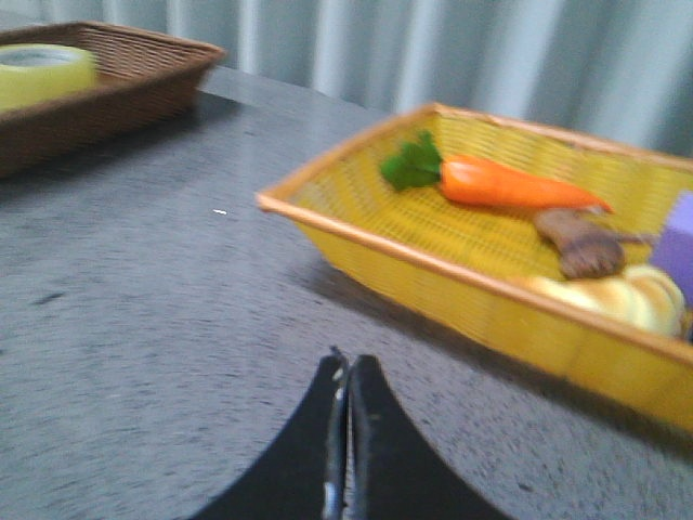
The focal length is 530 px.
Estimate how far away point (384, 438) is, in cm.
8.0
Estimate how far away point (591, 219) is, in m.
0.45
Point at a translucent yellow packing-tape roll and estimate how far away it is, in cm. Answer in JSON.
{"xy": [39, 73], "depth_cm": 51.1}
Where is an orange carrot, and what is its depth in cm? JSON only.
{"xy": [478, 181], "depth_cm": 45.3}
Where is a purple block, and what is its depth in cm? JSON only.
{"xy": [672, 255], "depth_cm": 35.4}
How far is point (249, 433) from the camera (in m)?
0.26
